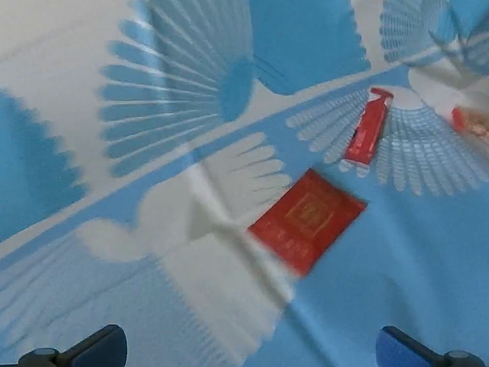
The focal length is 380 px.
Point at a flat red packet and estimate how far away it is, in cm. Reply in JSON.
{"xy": [308, 214], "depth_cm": 29.5}
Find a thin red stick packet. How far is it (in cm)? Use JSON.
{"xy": [369, 126], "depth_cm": 33.5}
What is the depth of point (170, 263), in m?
0.28
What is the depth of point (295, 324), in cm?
25.7
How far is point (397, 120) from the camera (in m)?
0.34
